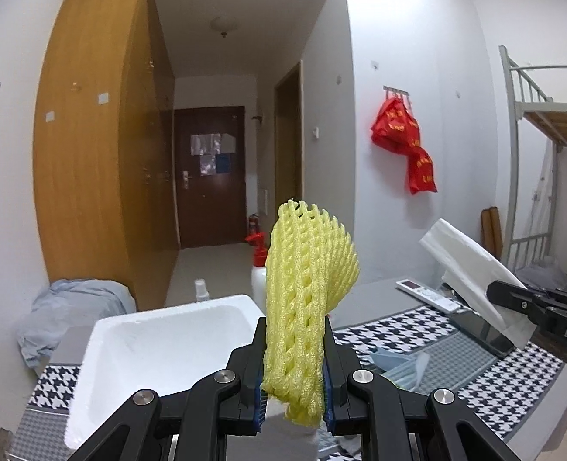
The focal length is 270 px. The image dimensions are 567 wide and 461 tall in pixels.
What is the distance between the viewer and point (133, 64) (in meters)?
1.221

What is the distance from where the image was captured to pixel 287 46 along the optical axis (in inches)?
89.40

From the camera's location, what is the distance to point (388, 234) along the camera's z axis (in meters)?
1.572

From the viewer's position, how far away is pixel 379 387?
6.5 cm

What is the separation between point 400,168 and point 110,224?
1.685 m

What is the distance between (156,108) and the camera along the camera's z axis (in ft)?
7.042

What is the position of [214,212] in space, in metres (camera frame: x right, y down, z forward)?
(-1.000, -0.270, 3.845)

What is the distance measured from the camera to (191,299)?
2209 mm

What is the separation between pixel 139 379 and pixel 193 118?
3.884 m

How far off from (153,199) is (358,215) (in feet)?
5.492

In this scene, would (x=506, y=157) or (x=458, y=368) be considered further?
(x=506, y=157)

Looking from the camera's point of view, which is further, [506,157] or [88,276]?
[506,157]

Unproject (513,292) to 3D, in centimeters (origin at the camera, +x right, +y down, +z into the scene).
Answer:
(17.6, 4.2, 14.5)

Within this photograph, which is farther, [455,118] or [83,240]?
[455,118]

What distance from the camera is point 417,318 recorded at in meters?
0.503

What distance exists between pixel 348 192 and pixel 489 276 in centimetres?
140.4

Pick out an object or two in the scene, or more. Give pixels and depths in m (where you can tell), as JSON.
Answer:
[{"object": "yellow foam net", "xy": [306, 288]}, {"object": "white foam box", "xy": [168, 344], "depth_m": 0.252}]

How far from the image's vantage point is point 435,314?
511 millimetres
